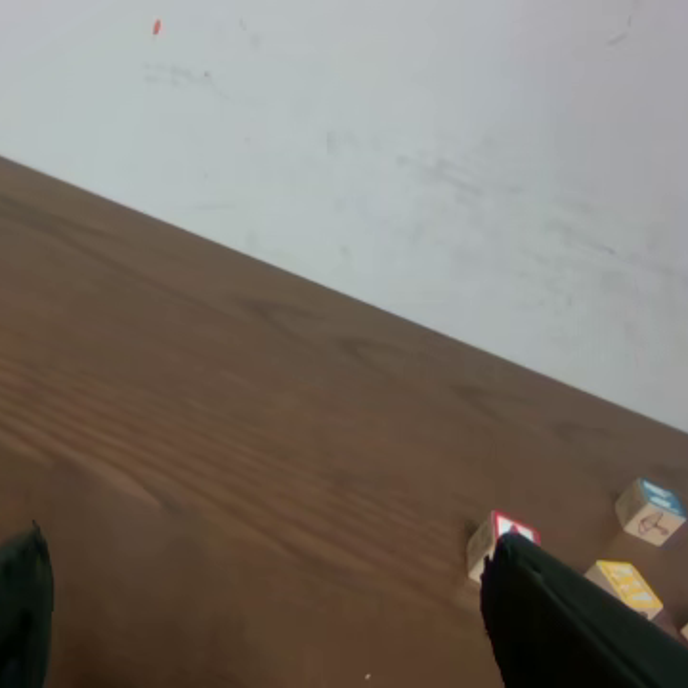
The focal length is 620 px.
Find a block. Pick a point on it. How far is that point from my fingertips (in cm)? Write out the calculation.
Where the fingertips would meet: pixel (263, 565), depth ≈ 9.5 cm
Block: pixel (650, 509), depth ≈ 43.4 cm
Forward = object depth - fingertip depth = 43.4 - 9.5 = 33.9 cm
Right of the fingertips ≈ 26.9 cm
Down from the fingertips ≈ 8.2 cm
Distance = √(forward² + right² + down²) = √(33.9² + 26.9² + 8.2²) = 44.0 cm
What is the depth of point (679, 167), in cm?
52.2
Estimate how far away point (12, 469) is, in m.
0.30
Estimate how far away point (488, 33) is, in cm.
49.6
